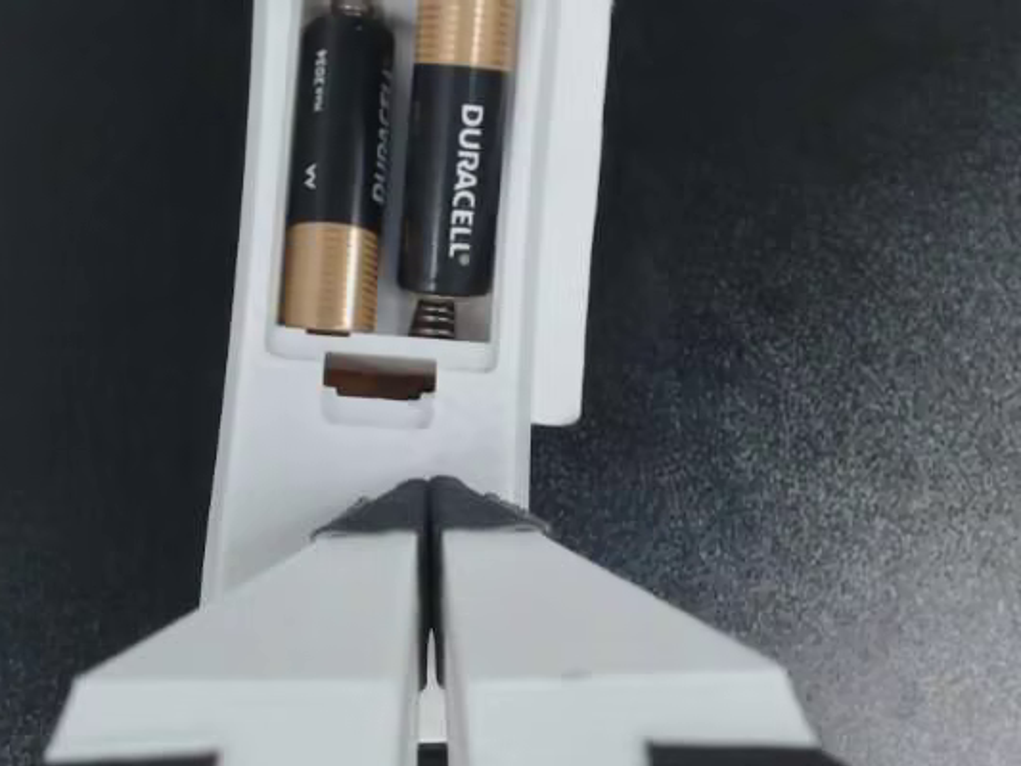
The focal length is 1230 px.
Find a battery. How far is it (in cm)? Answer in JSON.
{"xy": [341, 106], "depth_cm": 17.7}
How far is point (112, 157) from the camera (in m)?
0.197
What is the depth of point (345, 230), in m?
0.175
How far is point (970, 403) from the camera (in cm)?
19.9
